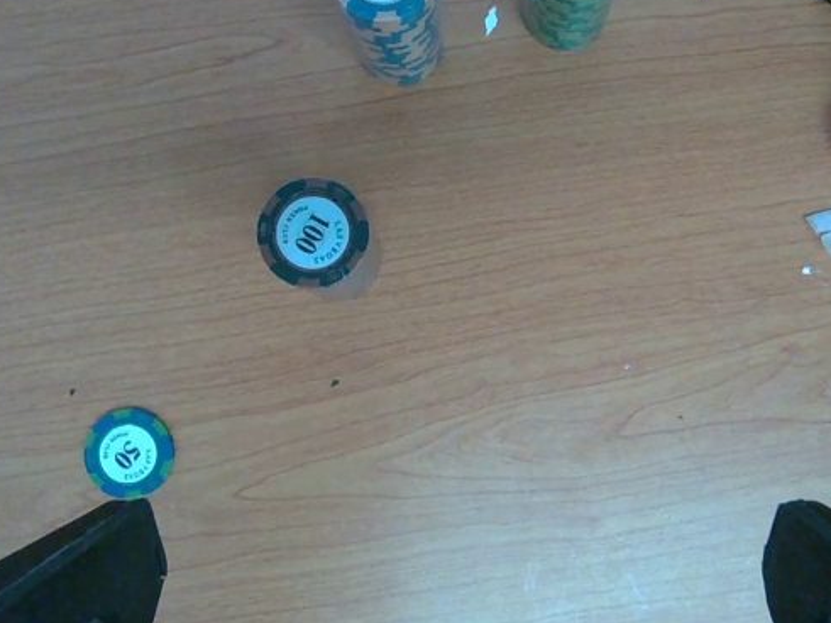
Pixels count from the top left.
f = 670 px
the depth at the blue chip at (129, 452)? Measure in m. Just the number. 0.292
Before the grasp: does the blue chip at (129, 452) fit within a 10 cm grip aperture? Yes.
